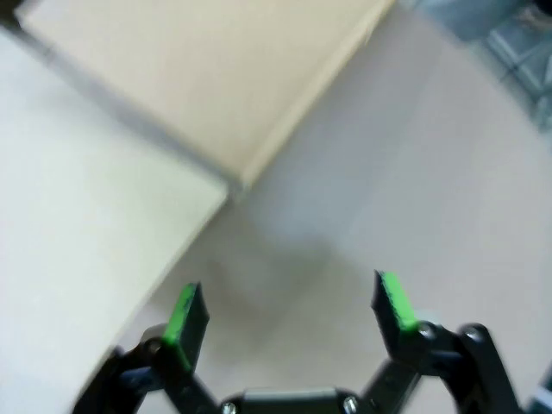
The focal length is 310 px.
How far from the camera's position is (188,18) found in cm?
21.4

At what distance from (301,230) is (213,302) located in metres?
0.09

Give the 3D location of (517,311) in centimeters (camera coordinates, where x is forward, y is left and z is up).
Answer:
(25.9, -26.3, -10.6)

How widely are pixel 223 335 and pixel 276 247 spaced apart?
81mm

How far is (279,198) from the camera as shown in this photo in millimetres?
230

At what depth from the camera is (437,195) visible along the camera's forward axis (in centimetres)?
24.4

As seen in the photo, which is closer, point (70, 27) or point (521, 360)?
point (70, 27)

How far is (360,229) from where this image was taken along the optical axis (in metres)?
0.24

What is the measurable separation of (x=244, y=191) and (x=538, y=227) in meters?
0.31

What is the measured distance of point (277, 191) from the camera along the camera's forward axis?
23.0 centimetres

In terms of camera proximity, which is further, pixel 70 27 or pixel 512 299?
pixel 512 299

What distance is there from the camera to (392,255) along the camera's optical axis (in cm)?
24.0

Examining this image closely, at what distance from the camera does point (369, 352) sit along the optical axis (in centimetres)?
24.1

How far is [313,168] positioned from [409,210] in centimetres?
8.7

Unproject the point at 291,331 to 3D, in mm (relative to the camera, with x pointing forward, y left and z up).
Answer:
(234, -11, -92)

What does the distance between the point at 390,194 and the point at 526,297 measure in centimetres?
21.6

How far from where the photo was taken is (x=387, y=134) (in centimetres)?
23.8

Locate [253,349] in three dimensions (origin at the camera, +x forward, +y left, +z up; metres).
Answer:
(0.232, 0.018, -0.106)

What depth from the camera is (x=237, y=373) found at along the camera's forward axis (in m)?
0.23

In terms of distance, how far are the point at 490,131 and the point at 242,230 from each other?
0.827 feet
